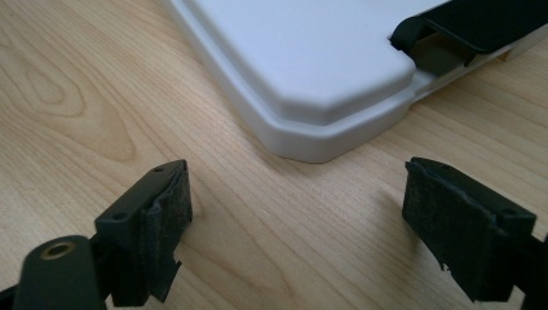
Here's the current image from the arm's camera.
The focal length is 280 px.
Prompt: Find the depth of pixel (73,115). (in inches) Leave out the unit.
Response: 5.1

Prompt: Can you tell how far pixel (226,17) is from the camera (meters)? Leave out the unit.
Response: 0.117

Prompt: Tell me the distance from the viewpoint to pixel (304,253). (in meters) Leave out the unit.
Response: 0.100

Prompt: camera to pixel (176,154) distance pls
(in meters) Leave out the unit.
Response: 0.119

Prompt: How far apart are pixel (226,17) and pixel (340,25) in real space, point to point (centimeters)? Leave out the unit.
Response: 4.7

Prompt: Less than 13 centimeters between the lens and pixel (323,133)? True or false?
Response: True

